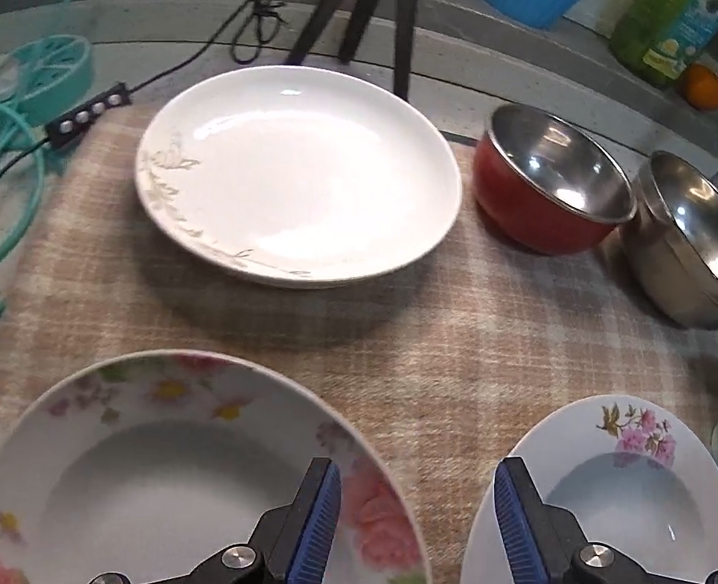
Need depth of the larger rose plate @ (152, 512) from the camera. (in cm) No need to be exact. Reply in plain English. In this image, the depth of the larger rose plate @ (152, 512) is roughly 15 centimetres.
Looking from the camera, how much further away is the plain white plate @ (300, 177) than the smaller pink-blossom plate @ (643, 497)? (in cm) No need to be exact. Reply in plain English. Seen from the camera, the plain white plate @ (300, 177) lies further off than the smaller pink-blossom plate @ (643, 497) by about 7 centimetres.
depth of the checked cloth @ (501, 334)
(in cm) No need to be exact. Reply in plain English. In camera coordinates, the checked cloth @ (501, 334) has a depth of 24 centimetres.
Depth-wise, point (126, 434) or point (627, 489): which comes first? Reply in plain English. Of point (126, 434) and point (627, 489), the lower depth value goes to point (126, 434).
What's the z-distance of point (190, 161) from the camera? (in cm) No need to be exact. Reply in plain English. The photo places point (190, 161) at a depth of 25 centimetres.
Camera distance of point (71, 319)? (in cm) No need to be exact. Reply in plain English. The distance between the camera and point (71, 319) comes out to 19 centimetres.
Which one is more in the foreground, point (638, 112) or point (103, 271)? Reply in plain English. When point (638, 112) and point (103, 271) are compared by distance to the camera, the closer is point (103, 271).
